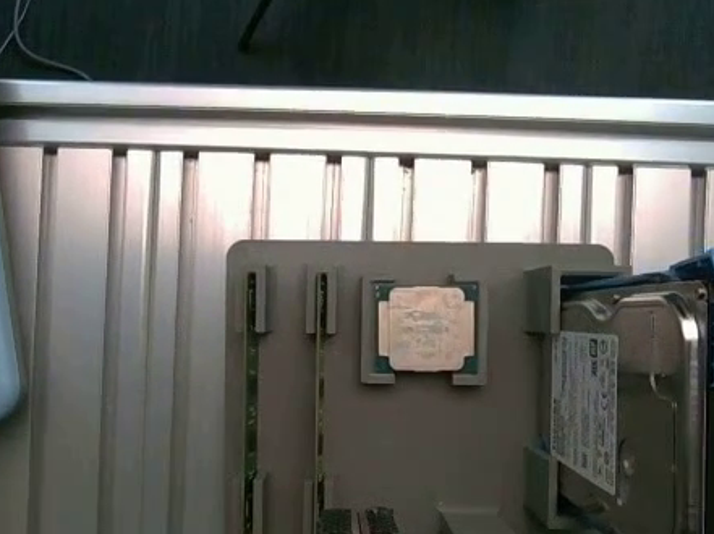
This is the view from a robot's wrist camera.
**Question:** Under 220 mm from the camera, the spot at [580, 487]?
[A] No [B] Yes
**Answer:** [A]

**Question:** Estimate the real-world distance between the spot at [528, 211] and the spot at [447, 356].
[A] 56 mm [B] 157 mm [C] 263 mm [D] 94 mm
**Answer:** [D]

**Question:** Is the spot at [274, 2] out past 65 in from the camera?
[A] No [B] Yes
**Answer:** [A]

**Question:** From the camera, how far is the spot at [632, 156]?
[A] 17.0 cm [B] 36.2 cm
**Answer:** [B]

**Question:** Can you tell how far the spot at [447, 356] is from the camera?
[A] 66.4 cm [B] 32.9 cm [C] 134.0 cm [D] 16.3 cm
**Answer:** [B]

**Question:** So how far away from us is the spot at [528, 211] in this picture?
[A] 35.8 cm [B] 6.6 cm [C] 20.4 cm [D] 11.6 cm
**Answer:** [A]

